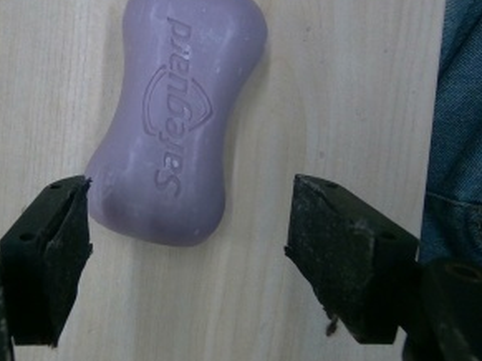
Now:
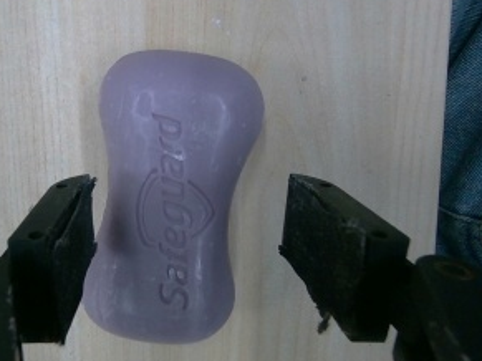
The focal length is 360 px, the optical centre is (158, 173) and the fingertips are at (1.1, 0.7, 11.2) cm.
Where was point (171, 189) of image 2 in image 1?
[176, 84]
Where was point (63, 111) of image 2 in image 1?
[91, 36]
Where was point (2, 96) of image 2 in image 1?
[40, 18]
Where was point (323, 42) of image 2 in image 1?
out of view
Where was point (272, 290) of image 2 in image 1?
[263, 226]
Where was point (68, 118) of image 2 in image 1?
[94, 42]
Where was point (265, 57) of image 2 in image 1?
[275, 6]
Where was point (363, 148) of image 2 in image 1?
[359, 97]
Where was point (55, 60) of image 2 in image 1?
out of view
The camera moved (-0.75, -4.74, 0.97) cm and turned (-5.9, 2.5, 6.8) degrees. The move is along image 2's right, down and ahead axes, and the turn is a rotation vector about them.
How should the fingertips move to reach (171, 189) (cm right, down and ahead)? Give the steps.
Match in image 1: (176, 84)
Lens distortion: small
Corrected for the turn = (176, 84) rotated by (5.9, -2.5, -6.8) degrees = (147, 43)
Parallax in y = 43 - 189 = -146 px
Pixels from centre = 43 - 173 = -130 px
Depth = (focal length * move down - pixels from centre * move ahead) / parallax = (360 * (-4.74) - (-130) * 0.97) / (-146) = (-1706.4 - (-126.1)) / (-146) = -1580.3 / (-146) = 10.8 cm
Right of the camera = (x - centre x) * depth / focal length = (171 - 158) * 10.8 / 360 = 0.4 cm
Down from the camera = (y - centre y) * depth / focal length = (189 - 173) * 10.8 / 360 = 0.5 cm
From the fingertips = (right, down, depth) - fingertips = (0.4, 0.5, 10.8) - (1.1, 0.7, 11.2) = (-0.7, -0.2, -0.4) cm
Between the fingers? yes
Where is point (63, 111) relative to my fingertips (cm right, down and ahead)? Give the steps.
Match in image 1: (91, 36)
Lens distortion: small
Corrected for the turn = (91, 36) rotated by (5.9, -2.5, -6.8) degrees = (52, 1)
Parallax in y = 1 - 111 = -110 px
Pixels from centre = 1 - 173 = -172 px
Depth = (focal length * move down - pixels from centre * move ahead) / parallax = (360 * (-4.74) - (-172) * 0.97) / (-110) = (-1706.4 - (-166.84)) / (-110) = -1539.56 / (-110) = 14.0 cm
Right of the camera = (x - centre x) * depth / focal length = (63 - 158) * 14.0 / 360 = -3.7 cm
Down from the camera = (y - centre y) * depth / focal length = (111 - 173) * 14.0 / 360 = -2.4 cm
From the fingertips = (right, down, depth) - fingertips = (-3.7, -2.4, 14.0) - (1.1, 0.7, 11.2) = (-4.8, -3.1, 2.8) cm
Between the fingers? no
